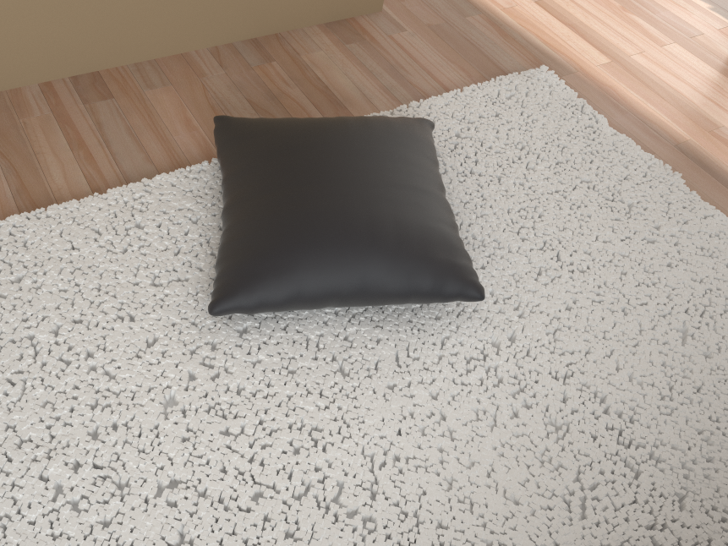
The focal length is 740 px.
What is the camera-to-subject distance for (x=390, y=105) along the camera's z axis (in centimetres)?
220

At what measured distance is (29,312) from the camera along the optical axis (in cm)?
152

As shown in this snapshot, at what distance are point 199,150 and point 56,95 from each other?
17.8 inches

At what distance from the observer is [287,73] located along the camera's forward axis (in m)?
2.22

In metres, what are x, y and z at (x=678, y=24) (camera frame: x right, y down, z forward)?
(1.21, -0.96, 2.80)

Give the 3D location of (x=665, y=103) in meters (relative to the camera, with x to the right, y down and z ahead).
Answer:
(0.99, -0.56, 2.43)

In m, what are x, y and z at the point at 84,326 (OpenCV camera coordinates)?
(-0.57, 0.11, 1.52)

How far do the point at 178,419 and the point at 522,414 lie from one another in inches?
26.8

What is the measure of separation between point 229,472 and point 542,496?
1.91ft

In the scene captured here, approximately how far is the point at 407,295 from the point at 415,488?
0.38m

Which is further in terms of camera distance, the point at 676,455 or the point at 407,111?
the point at 407,111

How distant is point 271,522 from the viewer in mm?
1336

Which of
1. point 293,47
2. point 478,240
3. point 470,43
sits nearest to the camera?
point 478,240

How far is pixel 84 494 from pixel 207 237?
2.03ft

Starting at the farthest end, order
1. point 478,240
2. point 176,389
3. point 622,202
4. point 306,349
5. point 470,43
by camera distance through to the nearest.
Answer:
point 470,43 → point 622,202 → point 478,240 → point 306,349 → point 176,389

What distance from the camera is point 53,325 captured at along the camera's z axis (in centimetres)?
151

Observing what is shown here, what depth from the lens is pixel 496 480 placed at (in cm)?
147

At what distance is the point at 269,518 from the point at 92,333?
51 centimetres

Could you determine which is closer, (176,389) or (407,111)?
(176,389)

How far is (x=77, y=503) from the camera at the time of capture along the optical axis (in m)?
1.33

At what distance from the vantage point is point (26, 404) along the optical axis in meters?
1.40

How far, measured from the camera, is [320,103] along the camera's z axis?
2.15 meters

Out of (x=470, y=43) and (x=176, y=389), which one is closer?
(x=176, y=389)
